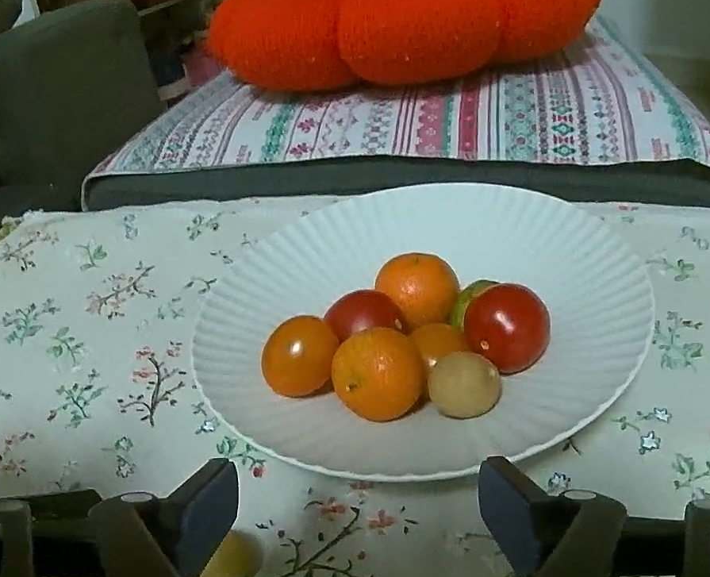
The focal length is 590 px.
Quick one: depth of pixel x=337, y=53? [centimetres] Seen from the camera, pixel x=337, y=53 lies at a depth of 42.2 cm.
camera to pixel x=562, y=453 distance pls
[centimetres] Looking through the camera, pixel x=562, y=453 is about 22.8 cm away.
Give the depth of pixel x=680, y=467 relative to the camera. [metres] The camera sees pixel x=680, y=467 at a depth of 0.208 m.
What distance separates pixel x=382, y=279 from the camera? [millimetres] Relative to the camera, pixel x=382, y=279 sits at a depth of 284 mm.
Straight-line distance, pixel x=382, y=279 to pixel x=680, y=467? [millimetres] The estimated distance from pixel x=680, y=467 to pixel x=382, y=279 is 161 mm.
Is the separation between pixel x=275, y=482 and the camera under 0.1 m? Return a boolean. false
